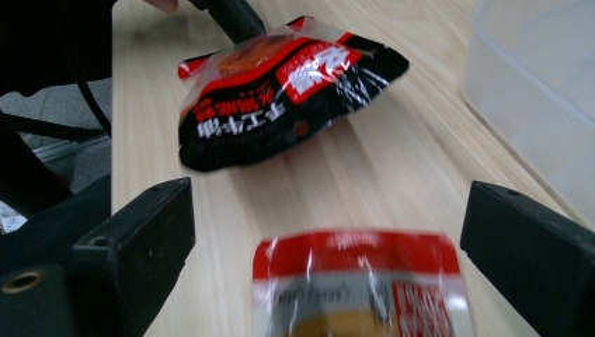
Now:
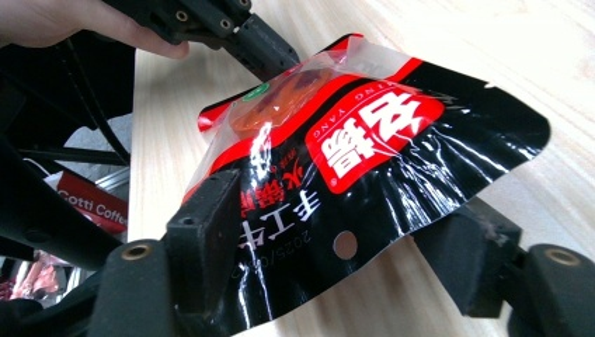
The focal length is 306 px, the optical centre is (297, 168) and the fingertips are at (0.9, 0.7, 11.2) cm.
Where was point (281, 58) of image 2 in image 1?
[251, 25]
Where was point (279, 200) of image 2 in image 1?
[255, 108]
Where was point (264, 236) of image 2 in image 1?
[243, 126]
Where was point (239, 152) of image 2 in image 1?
[223, 82]
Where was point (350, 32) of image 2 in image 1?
[304, 15]
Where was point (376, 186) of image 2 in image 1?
[324, 96]
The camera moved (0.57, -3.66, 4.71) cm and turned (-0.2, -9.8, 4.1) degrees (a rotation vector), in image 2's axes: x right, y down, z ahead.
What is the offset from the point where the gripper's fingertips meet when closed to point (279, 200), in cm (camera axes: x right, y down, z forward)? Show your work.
In image 1: (255, 108)
Lens distortion: small
Without the rotation = (255, 108) rotated by (0.2, 9.8, -4.1) degrees = (303, 109)
Disparity in y = 109 - 200 = -91 px
Pixels from centre = 109 - 168 = -59 px
Depth = (focal length * move down - pixels from centre * move ahead) / disparity = (306 * (-3.66) - (-59) * 4.71) / (-91) = (-1119.96 - (-277.89)) / (-91) = -842.07 / (-91) = 9.3 cm
Right of the camera = (x - centre x) * depth / focal length = (279 - 297) * 9.3 / 306 = -0.5 cm
Down from the camera = (y - centre y) * depth / focal length = (200 - 168) * 9.3 / 306 = 1.0 cm
Offset = (right, down, depth) - fingertips = (-0.5, 1.0, 9.3) - (0.9, 0.7, 11.2) = (-1.4, 0.3, -1.9) cm
Between the fingers? yes
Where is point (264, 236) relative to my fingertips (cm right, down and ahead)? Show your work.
In image 1: (243, 126)
Lens distortion: small
Without the rotation = (243, 126) rotated by (0.2, 9.8, -4.1) degrees = (293, 128)
Disparity in y = 128 - 236 = -108 px
Pixels from centre = 128 - 168 = -40 px
Depth = (focal length * move down - pixels from centre * move ahead) / disparity = (306 * (-3.66) - (-40) * 4.71) / (-108) = (-1119.96 - (-188.4)) / (-108) = -931.56 / (-108) = 8.6 cm
Right of the camera = (x - centre x) * depth / focal length = (264 - 297) * 8.6 / 306 = -0.9 cm
Down from the camera = (y - centre y) * depth / focal length = (236 - 168) * 8.6 / 306 = 1.9 cm
Offset = (right, down, depth) - fingertips = (-0.9, 1.9, 8.6) - (0.9, 0.7, 11.2) = (-1.8, 1.2, -2.6) cm
Between the fingers? maybe
